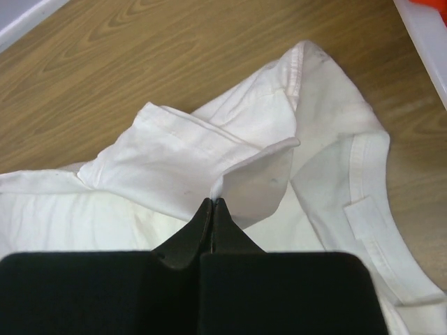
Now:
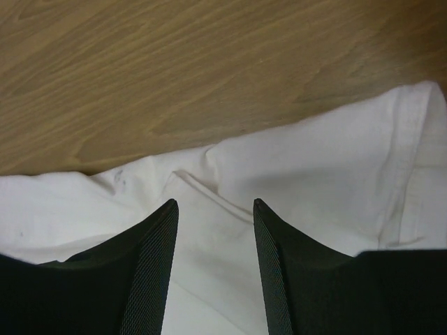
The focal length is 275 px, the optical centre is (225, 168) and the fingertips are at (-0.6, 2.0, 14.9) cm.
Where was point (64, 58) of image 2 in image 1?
[81, 99]
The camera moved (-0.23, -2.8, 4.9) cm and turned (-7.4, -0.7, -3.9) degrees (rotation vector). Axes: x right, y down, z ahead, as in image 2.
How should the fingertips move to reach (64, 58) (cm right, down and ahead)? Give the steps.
Same point in image 1: (81, 99)
Lens distortion: small
Without the rotation = (81, 99) rotated by (7.4, 0.7, 3.9) degrees = (85, 50)
Parallax in x = 85 - 64 = 21 px
Pixels from centre = 85 - 225 = -140 px
Depth = (focal length * move right - pixels from centre * move ahead) / parallax = (275 * (-0.23) - (-140) * 4.9) / 21 = (-63.25 - (-686)) / 21 = 622.75 / 21 = 29.7 cm
Right of the camera: about -17.6 cm
Down from the camera: about -12.1 cm
From the fingertips = (right, down, depth) - fingertips = (-17.6, -12.1, 29.7) - (-0.6, 2.0, 14.9) = (-17.0, -14.1, 14.8) cm
Is that point where the fingertips would close? no
